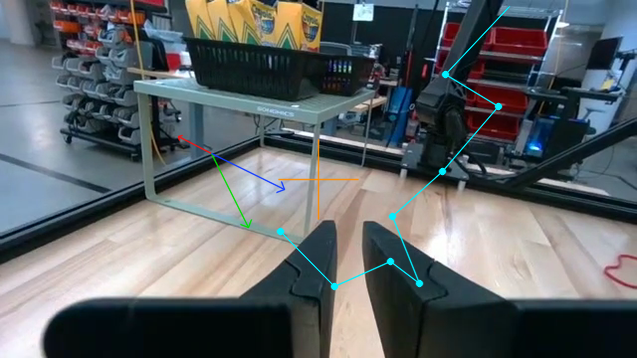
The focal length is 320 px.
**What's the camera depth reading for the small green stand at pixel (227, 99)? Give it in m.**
0.34

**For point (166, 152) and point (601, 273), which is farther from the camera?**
point (166, 152)

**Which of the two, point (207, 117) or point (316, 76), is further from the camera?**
point (207, 117)

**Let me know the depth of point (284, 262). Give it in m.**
0.08

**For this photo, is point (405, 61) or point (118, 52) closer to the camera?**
point (118, 52)

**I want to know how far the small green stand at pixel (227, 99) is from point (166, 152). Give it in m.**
2.85

